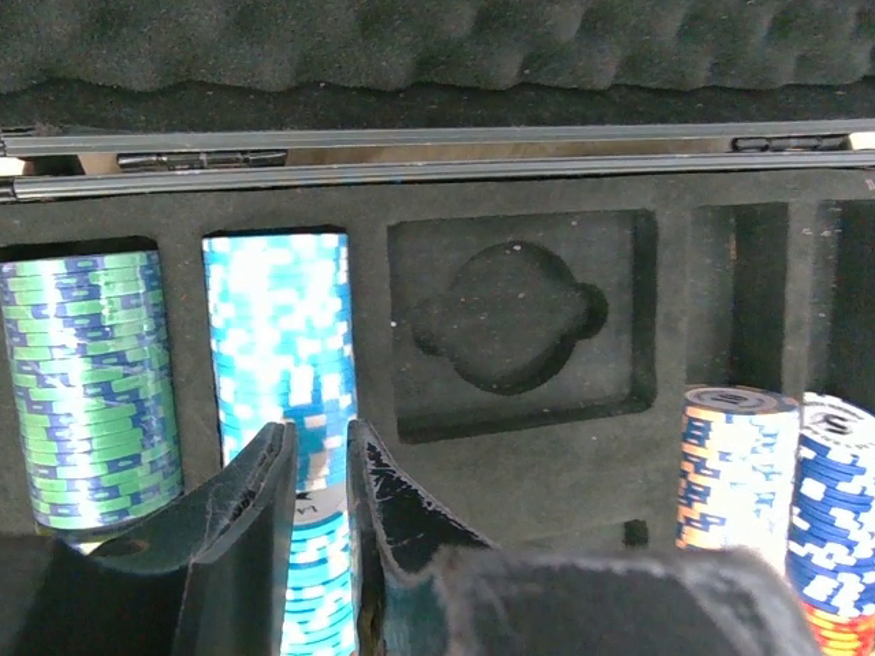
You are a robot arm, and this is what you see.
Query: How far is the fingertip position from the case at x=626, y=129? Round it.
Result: ~5 in
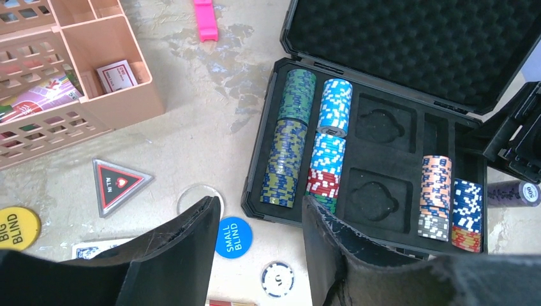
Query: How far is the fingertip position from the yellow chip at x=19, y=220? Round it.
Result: ~12 in
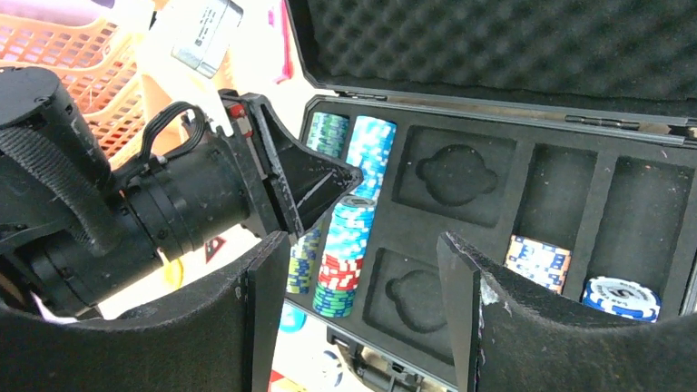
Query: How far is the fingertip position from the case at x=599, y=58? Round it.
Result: ~8 in
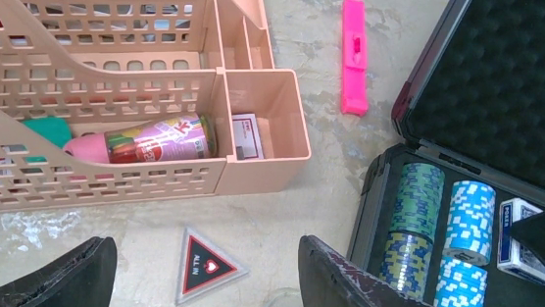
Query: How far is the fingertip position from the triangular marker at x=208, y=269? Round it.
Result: ~9 in
